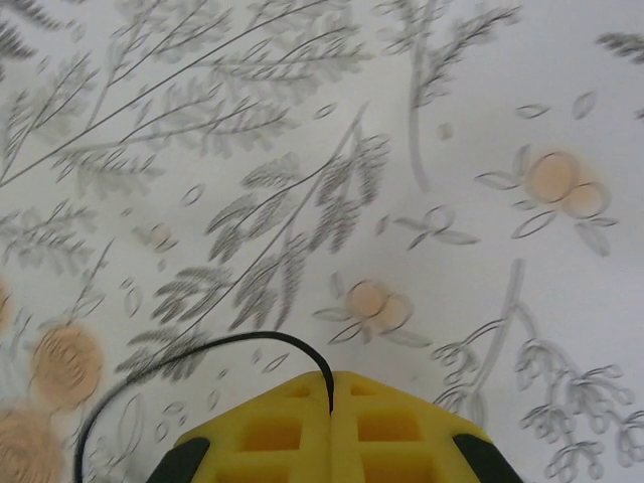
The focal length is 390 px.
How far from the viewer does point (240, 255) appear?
0.386 ft

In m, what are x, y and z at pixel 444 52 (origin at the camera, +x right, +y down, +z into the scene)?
(0.032, -0.051, 0.105)

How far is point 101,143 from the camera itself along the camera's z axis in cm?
12.7

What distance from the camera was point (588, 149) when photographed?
0.098 meters

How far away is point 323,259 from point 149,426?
7.9 centimetres

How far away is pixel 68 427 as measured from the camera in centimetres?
13.1

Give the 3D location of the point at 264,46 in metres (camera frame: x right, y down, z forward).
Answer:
(-0.018, -0.057, 0.115)

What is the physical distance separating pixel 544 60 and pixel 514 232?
0.045m

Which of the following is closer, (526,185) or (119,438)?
(526,185)

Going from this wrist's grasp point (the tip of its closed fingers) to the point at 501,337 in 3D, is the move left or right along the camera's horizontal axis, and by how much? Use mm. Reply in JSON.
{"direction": "right", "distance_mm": 45}

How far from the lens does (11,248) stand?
5.30 inches

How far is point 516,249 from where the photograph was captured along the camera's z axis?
102 millimetres

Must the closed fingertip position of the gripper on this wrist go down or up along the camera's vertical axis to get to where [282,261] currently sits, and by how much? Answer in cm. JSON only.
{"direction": "up", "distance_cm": 3.0}

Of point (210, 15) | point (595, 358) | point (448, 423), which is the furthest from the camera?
point (210, 15)

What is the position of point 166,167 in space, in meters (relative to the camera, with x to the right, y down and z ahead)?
(-0.050, -0.023, 0.122)

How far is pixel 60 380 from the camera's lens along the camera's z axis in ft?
0.430

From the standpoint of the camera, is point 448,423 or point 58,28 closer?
point 448,423

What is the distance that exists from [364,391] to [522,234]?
58 millimetres

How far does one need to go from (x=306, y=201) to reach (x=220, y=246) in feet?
0.097

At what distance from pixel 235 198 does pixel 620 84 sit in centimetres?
10.6

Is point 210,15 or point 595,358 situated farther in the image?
point 210,15

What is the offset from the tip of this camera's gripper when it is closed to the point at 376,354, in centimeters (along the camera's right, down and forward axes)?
(1.3, -0.4, 1.7)

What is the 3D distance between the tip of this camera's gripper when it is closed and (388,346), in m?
0.024

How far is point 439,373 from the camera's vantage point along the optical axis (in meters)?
0.106

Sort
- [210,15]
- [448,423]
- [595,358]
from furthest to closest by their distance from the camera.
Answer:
[210,15], [595,358], [448,423]

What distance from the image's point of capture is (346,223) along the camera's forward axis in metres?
0.111
